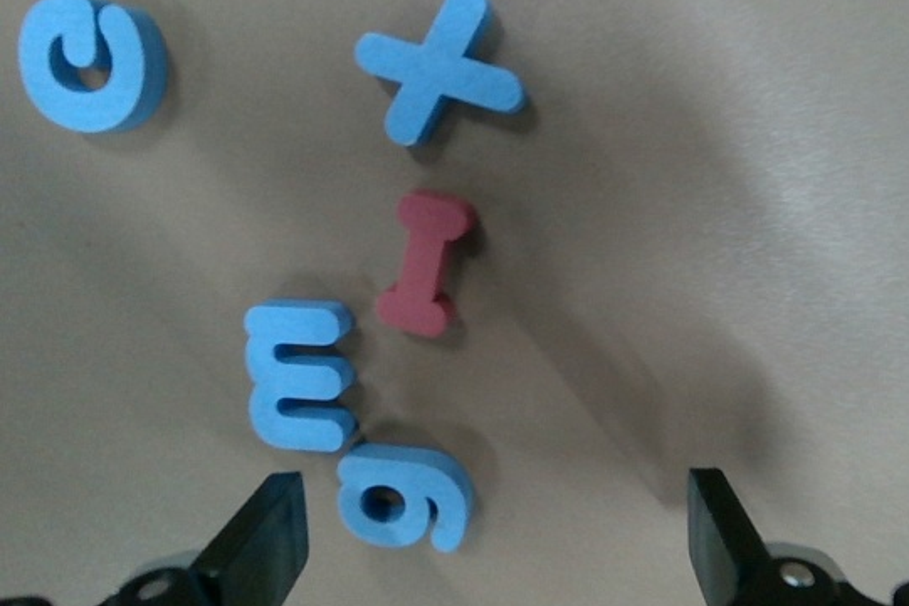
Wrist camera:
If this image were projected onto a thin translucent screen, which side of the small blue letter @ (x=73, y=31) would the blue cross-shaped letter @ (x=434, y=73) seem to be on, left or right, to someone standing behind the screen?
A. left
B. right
A. left
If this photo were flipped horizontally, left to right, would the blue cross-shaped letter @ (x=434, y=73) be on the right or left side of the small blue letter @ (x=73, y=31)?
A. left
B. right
A. left
